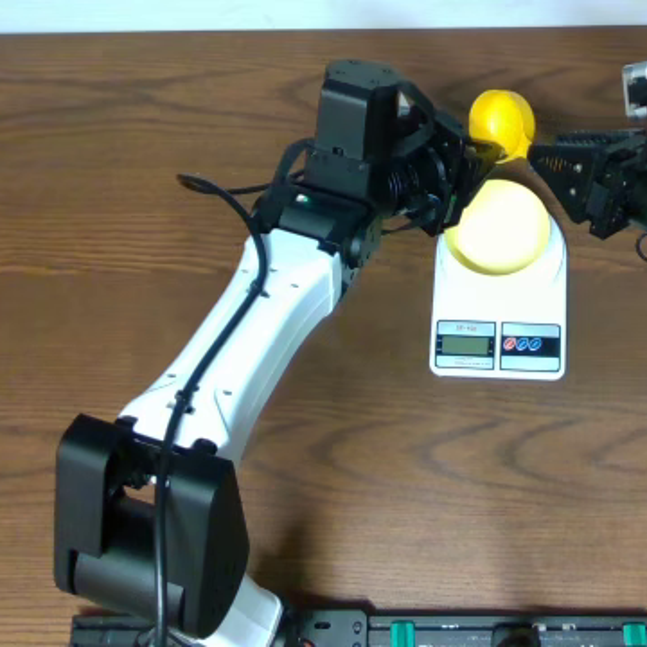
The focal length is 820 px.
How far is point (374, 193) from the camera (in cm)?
64.2
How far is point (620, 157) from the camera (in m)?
0.657
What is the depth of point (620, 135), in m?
0.696
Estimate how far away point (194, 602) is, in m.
0.445
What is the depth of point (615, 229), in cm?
67.3
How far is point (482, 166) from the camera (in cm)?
71.4
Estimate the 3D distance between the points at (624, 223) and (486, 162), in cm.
13.3
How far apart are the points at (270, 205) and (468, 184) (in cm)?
20.0
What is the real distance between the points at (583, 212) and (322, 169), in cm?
21.6
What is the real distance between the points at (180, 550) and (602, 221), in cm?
39.7
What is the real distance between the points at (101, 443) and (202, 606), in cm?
10.5
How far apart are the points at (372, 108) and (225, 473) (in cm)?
29.2
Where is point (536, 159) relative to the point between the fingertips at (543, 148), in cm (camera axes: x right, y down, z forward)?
-0.8, 1.3, -1.9
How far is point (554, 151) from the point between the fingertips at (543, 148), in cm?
3.8
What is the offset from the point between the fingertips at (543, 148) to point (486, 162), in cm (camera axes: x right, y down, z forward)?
-5.1, 1.3, -0.3
